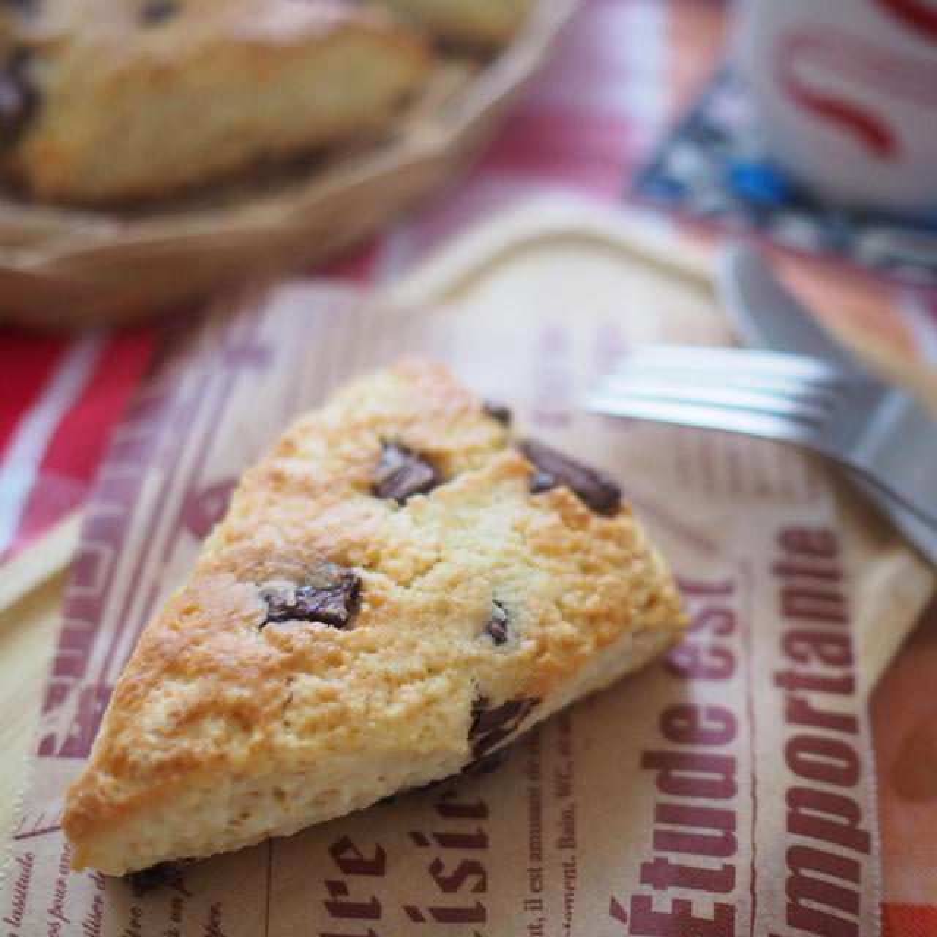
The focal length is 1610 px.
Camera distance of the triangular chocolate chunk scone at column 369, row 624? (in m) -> 0.227m
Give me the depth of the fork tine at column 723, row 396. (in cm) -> 28.0cm
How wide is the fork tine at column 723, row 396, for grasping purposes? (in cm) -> 0.4cm
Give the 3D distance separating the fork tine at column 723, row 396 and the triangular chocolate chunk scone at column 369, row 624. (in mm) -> 86mm
